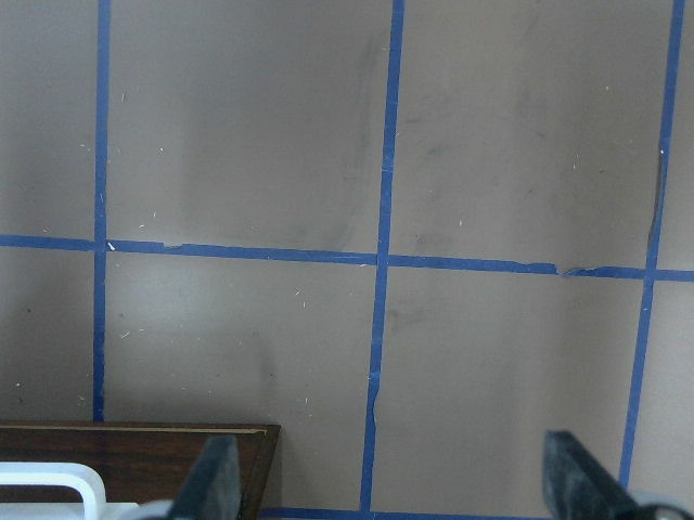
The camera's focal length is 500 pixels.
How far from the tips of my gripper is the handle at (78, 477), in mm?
200
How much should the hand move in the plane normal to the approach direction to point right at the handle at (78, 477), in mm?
159 left, then 69 down
